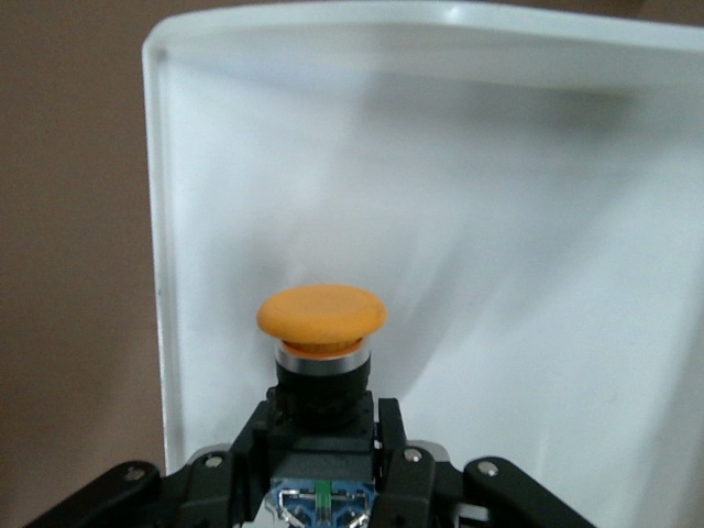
Which lies at a shorter distance from the camera: the white drawer floor near <528, 276> or the yellow-orange cap near <321, 314>?
The yellow-orange cap.
Compute the depth of the point at <226, 460> in camera coordinates. [centimetres]
11.5cm.
What distance separates the point at <352, 354> from the camera? [centimetres]
12.6cm.
I'd like to know the distance between the point at <352, 354> and the white drawer floor near <528, 276>. [centimetres]
11.8cm.
